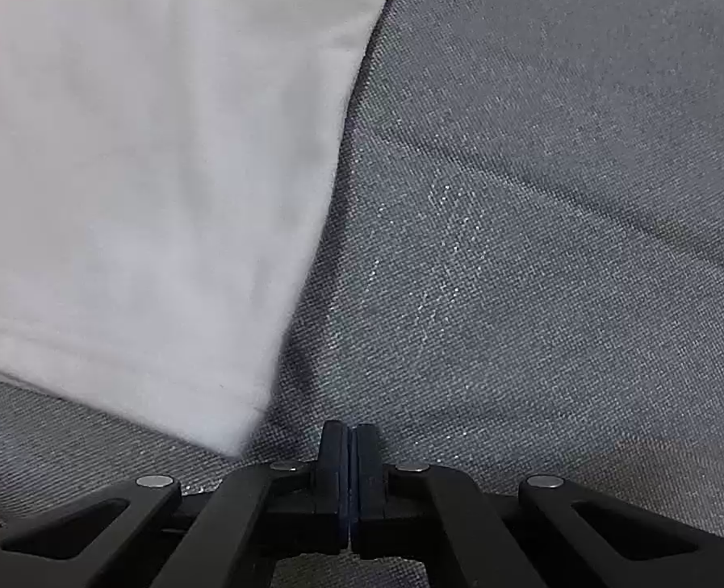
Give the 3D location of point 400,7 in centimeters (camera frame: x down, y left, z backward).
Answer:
(-11.3, -1.6, -22.0)

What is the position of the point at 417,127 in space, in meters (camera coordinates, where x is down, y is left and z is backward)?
(-0.060, -0.020, -0.212)

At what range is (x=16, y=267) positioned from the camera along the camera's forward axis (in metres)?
0.21

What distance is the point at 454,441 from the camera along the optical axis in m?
0.20

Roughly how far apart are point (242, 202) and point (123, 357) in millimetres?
69

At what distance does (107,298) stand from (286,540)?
0.14m

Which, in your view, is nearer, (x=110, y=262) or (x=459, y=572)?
(x=459, y=572)

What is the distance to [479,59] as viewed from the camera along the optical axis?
21.6 centimetres

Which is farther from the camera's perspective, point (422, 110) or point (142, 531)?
point (422, 110)

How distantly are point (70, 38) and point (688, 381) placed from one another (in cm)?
27.8

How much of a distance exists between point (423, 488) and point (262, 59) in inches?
6.87

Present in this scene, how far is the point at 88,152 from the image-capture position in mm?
211

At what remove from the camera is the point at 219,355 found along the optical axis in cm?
20.0

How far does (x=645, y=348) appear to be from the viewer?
19.8cm

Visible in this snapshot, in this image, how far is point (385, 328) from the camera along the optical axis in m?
0.20

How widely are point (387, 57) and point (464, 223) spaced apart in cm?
7.0

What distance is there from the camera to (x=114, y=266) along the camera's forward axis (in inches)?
8.05

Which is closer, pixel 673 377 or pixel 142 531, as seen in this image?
pixel 142 531

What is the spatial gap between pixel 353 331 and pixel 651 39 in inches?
6.79

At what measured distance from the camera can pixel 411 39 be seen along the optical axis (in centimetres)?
21.7

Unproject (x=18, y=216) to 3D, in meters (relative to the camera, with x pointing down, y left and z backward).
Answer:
(-0.031, 0.135, -0.210)
